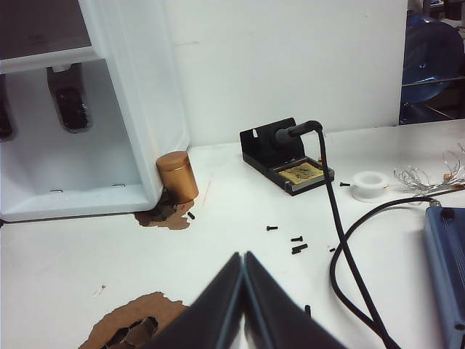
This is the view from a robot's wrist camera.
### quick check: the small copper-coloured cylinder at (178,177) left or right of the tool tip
left

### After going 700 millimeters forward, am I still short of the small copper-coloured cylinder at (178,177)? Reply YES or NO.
NO

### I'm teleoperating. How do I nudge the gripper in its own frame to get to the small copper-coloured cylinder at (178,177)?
left: 81 millimeters, down: 169 millimeters, forward: 335 millimeters

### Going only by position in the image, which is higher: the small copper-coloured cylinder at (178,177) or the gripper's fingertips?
the small copper-coloured cylinder at (178,177)

